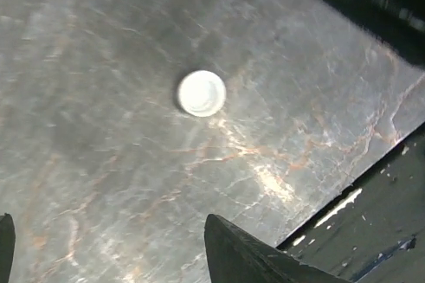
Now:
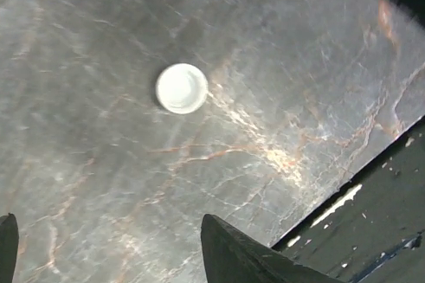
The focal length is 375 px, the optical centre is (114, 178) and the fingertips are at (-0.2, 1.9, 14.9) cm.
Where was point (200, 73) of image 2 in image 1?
[219, 80]
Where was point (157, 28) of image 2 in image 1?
[180, 38]
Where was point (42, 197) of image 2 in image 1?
[66, 192]
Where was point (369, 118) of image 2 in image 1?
[369, 128]
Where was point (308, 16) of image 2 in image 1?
[316, 33]
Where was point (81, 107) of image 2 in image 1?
[107, 108]
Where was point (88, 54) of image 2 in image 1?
[116, 59]
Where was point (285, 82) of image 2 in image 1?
[294, 92]
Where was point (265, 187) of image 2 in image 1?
[274, 188]
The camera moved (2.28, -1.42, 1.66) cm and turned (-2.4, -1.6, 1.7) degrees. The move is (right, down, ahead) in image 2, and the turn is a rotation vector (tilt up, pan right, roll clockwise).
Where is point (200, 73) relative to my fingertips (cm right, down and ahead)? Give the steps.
Match in image 1: (219, 80)
Lens distortion: small
Without the rotation = (219, 80) rotated by (2.4, 1.6, -1.7) degrees = (228, 59)
Parallax in x = 228 - 200 = 28 px
Pixels from centre = 228 - 114 = 114 px
Depth = (focal length × move right - pixels from centre × move ahead) / parallax = (375 × 2.28 - 114 × 1.66) / 28 = (855 - 189.24) / 28 = 665.76 / 28 = 23.8 cm
Right of the camera = (x - centre x) × depth / focal length = (200 - 114) × 23.8 / 375 = 5.5 cm
Down from the camera = (y - centre y) × depth / focal length = (73 - 178) × 23.8 / 375 = -6.7 cm
From the fingertips = (right, down, depth) - fingertips = (5.5, -6.7, 23.8) - (-0.2, 1.9, 14.9) = (5.7, -8.6, 8.9) cm
Would the fingertips close on that exact spot? no
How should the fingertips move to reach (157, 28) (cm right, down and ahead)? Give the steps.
Match in image 1: (180, 38)
Lens distortion: small
Without the rotation = (180, 38) rotated by (2.4, 1.6, -1.7) degrees = (188, 17)
Parallax in x = 188 - 157 = 31 px
Pixels from centre = 188 - 114 = 74 px
Depth = (focal length × move right - pixels from centre × move ahead) / parallax = (375 × 2.28 - 74 × 1.66) / 31 = (855 - 122.84) / 31 = 732.16 / 31 = 23.6 cm
Right of the camera = (x - centre x) × depth / focal length = (157 - 114) × 23.6 / 375 = 2.7 cm
Down from the camera = (y - centre y) × depth / focal length = (28 - 178) × 23.6 / 375 = -9.4 cm
From the fingertips = (right, down, depth) - fingertips = (2.7, -9.4, 23.6) - (-0.2, 1.9, 14.9) = (2.9, -11.3, 8.7) cm
Would the fingertips close on that exact spot? no
